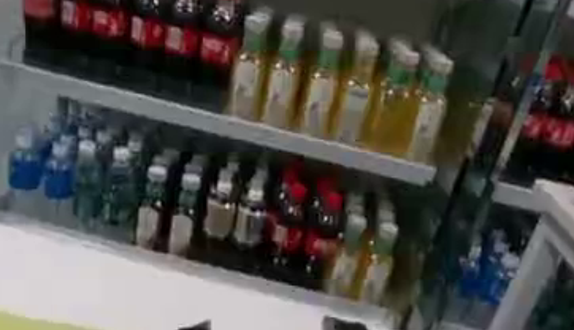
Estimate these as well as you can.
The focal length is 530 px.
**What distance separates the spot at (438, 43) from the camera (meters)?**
Roughly 1.244 m.

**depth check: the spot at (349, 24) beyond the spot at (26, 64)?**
Yes.

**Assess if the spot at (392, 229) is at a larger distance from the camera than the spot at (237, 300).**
Yes.

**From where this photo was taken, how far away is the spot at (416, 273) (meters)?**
Roughly 1.036 m.

